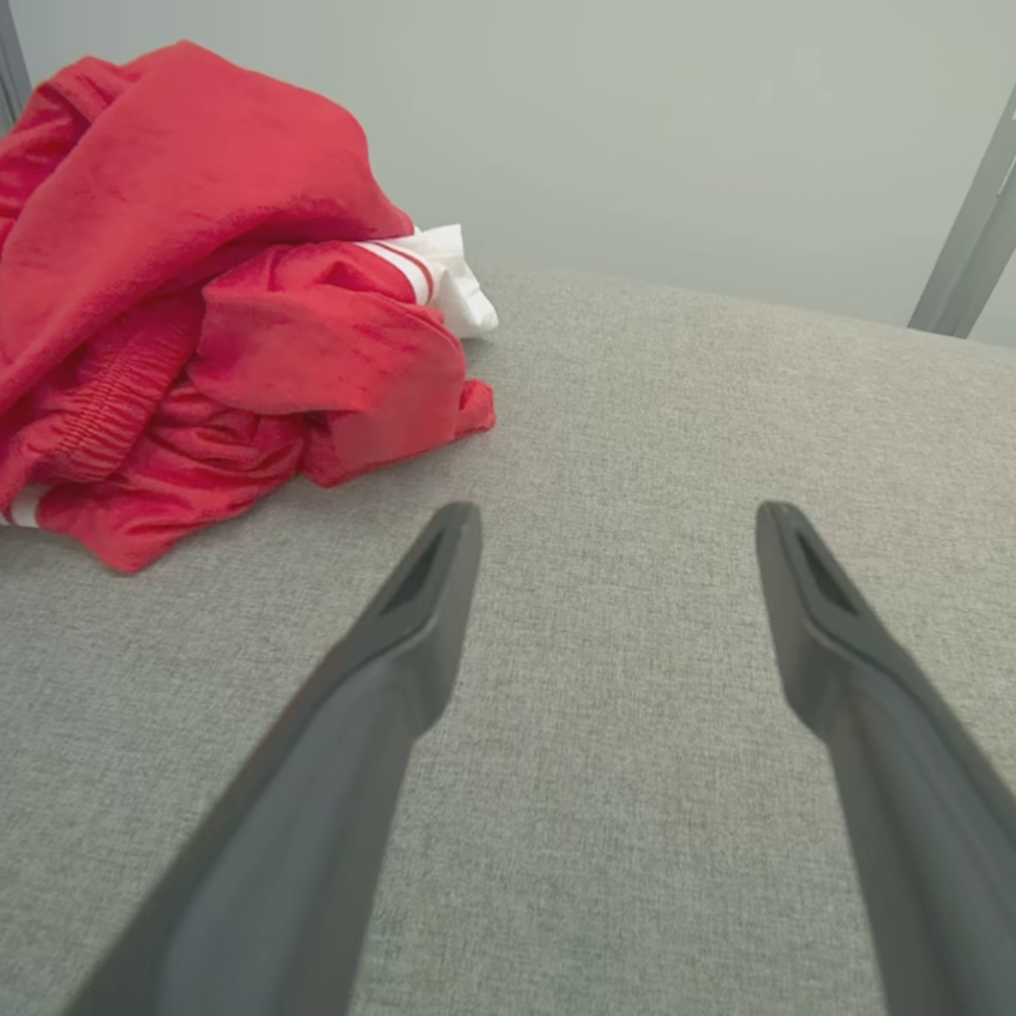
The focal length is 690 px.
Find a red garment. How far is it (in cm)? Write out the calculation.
Position in the image: (129, 336)
Opposite edges: (21, 118), (188, 532)
Size in pixels = sqrt((188 - 21)^2 + (532 - 118)^2) = 446 px
Real size: about 15.0 cm
Distance = focal length * real size / size in pixels = 690 * 15.0 / 446 = 23.2 cm
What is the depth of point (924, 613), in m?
0.255
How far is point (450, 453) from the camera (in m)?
0.289
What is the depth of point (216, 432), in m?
0.238
